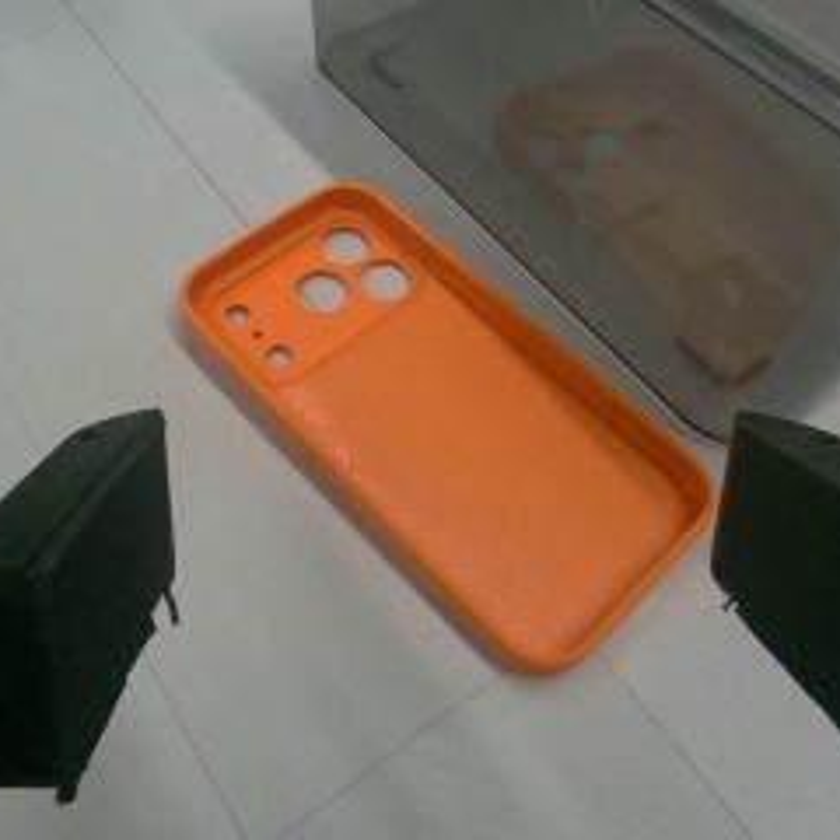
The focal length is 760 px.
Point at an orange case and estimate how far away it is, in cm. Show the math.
Location: (537, 498)
Endpoints: (263, 226), (634, 597)
Size in the image = √((634 - 263)² + (597 - 226)²) = 525 px
Physical size ≈ 15.6 cm
Distance = focal length · physical size / size in the image = 760 · 15.6 / 525 = 22.6 cm
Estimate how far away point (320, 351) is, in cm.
23.0
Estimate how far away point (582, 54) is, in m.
0.176
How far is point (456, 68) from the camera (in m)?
0.221
